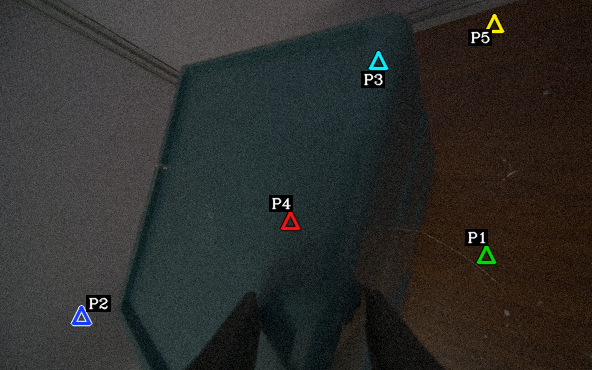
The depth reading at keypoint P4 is 9.4 centimeters.
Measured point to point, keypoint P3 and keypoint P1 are 25.0 centimeters apart.
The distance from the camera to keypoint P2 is 45.9 centimeters.
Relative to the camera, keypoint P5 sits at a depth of 26.2 centimeters.
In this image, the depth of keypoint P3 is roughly 8.0 centimeters.
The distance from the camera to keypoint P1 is 22.3 centimeters.
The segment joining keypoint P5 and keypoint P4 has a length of 36.6 centimeters.
